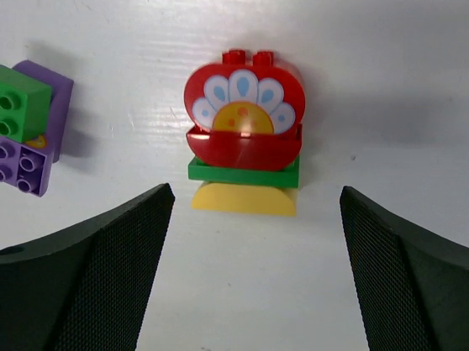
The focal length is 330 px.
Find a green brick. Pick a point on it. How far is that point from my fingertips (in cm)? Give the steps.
Where the fingertips would meet: at (254, 190), depth ~ 14.9 cm
Green brick: at (25, 96), depth ~ 17.5 cm
Ahead = object depth - fingertip depth = 17.5 - 14.9 = 2.6 cm
Right of the fingertips ~ -12.4 cm
Down from the fingertips ~ -4.7 cm
Distance = sqrt(ahead**2 + right**2 + down**2) = sqrt(2.6**2 + (-12.4)**2 + (-4.7)**2) = 13.5 cm
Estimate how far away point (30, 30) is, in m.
0.199
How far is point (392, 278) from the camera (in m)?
0.088
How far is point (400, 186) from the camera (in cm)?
21.2
